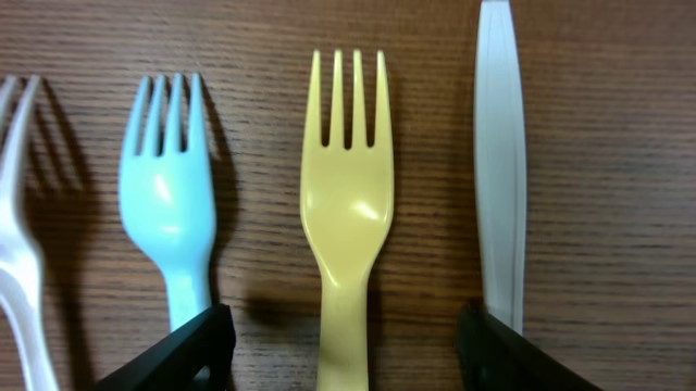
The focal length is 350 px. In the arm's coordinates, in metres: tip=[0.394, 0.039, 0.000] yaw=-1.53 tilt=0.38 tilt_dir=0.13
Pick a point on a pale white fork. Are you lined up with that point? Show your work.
Pale white fork: pixel (20, 250)
Going straight down, the gripper lands at: (345, 315)
Gap right in the image ≈ -0.088 m
Gap up in the image ≈ 0.019 m
Image right, in the arm's axes = (cos(yaw), sin(yaw)) = (cos(-1.53), sin(-1.53)) = (0.041, -0.999)
Image up, in the arm's axes = (-sin(yaw), cos(yaw)) = (0.999, 0.041)
Move = gap right * image right + gap up * image up = -0.088 * (0.041, -0.999) + 0.019 * (0.999, 0.041) = (0.015, 0.089) m
New position = tip + move = (0.394, 0.039) + (0.015, 0.089) = (0.409, 0.128) m
Length of the move = sqrt(0.015^2 + 0.089^2) = 0.090 m
Lined up (within 0.02 m)? 0.090 >= 0.02, so no
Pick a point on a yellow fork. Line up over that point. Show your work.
Yellow fork: pixel (346, 185)
Going straight down, the gripper lands at: (345, 315)
Gap right in the image ≈ 0.001 m
Gap up in the image ≈ 0.037 m
Image right, in the arm's axes = (cos(yaw), sin(yaw)) = (cos(-1.53), sin(-1.53)) = (0.041, -0.999)
Image up, in the arm's axes = (-sin(yaw), cos(yaw)) = (0.999, 0.041)
Move = gap right * image right + gap up * image up = 0.001 * (0.041, -0.999) + 0.037 * (0.999, 0.041) = (0.037, 0.001) m
New position = tip + move = (0.394, 0.039) + (0.037, 0.001) = (0.431, 0.040) m
Length of the move = sqrt(0.037^2 + 0.001^2) = 0.037 m
Already lined up (within 0.02 m)? 0.037 >= 0.02, so no
